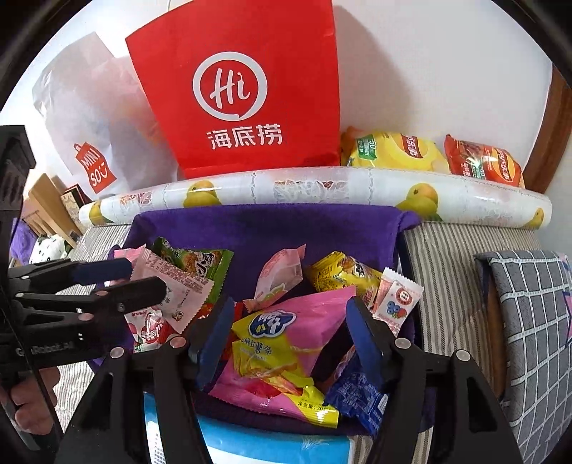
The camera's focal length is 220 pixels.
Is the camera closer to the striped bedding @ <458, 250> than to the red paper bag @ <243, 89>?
No.
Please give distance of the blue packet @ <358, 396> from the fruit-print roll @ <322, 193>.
18.4 cm.
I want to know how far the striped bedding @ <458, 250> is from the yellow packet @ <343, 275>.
17.9 cm.
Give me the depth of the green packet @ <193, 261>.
19.4 cm.
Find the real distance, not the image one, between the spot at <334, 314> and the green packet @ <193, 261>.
13.9 cm.
